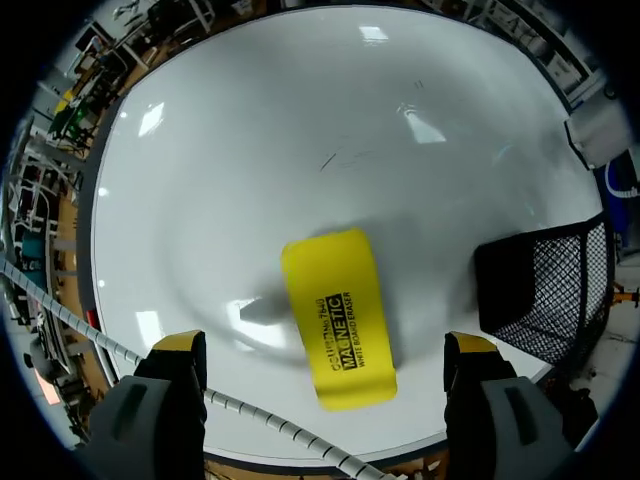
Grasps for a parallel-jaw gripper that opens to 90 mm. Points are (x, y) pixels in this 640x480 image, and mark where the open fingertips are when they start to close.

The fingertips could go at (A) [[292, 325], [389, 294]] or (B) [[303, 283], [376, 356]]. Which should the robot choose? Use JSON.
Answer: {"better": "A", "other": "too_narrow"}

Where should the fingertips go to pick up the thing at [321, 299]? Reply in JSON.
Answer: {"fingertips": [[289, 334], [396, 310]]}

